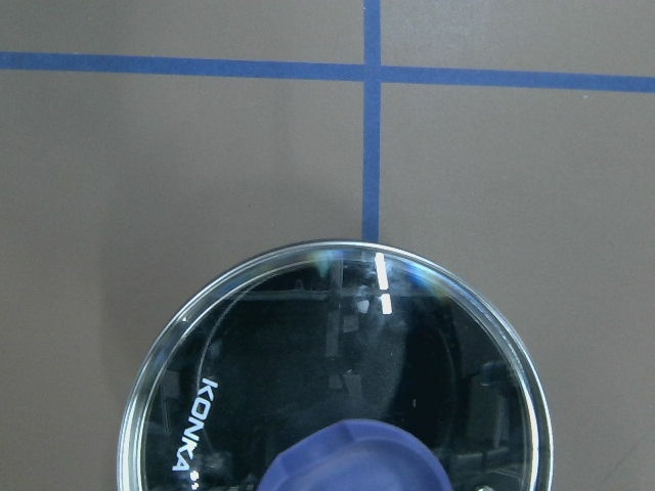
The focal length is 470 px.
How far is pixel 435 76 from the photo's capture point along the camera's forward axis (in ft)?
0.938

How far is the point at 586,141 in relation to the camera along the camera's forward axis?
29.2cm

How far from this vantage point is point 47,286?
0.887 ft

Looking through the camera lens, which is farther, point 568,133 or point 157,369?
point 568,133

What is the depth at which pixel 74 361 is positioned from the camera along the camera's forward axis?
0.271 metres

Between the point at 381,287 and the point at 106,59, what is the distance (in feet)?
0.674

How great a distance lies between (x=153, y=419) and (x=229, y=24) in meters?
0.219

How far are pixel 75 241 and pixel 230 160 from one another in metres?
0.100

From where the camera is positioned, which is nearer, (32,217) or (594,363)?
(32,217)

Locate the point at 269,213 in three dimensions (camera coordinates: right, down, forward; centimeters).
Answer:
(-3.4, -2.0, 27.9)

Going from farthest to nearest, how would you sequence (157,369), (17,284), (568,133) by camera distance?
(568,133) → (17,284) → (157,369)

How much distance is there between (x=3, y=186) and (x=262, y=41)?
0.558ft

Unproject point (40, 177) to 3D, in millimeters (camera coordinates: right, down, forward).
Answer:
(-164, -40, 271)

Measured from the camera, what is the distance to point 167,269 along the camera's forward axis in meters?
0.275

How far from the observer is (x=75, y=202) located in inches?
10.70

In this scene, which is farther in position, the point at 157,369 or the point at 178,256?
the point at 178,256

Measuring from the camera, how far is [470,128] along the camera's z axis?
0.287 meters

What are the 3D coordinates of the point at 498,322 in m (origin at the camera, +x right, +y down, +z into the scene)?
(0.076, 0.033, 0.210)

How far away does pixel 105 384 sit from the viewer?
0.272 m

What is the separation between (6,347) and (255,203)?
0.163 meters

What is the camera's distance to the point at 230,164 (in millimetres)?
278

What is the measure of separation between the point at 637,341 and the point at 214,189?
10.79 inches

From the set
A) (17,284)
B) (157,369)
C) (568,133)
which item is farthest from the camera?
(568,133)
